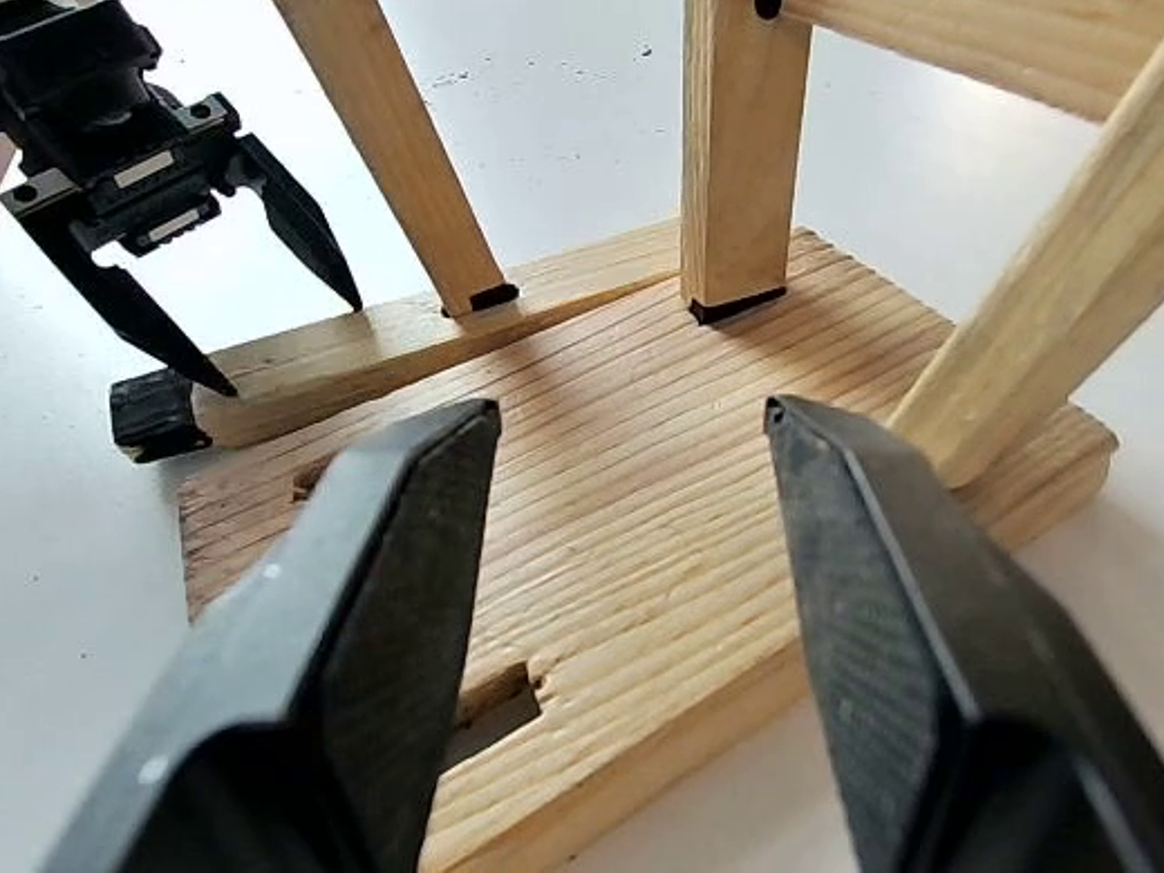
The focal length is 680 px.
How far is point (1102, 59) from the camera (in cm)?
11.4
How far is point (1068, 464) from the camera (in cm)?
18.1
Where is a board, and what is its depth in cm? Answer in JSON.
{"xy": [636, 594], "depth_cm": 16.5}
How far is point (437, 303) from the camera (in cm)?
26.6
